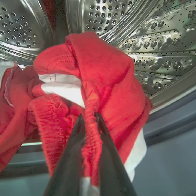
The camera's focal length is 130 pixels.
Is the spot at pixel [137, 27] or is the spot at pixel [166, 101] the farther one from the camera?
the spot at pixel [137, 27]
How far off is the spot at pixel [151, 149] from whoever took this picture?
13.4 centimeters
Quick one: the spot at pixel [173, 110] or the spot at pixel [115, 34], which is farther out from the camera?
the spot at pixel [115, 34]
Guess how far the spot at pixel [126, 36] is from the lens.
33.2 centimeters
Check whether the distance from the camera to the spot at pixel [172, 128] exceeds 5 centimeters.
yes
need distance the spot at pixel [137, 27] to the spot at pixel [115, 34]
5.4 centimeters
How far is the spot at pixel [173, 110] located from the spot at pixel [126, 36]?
26.1 centimeters
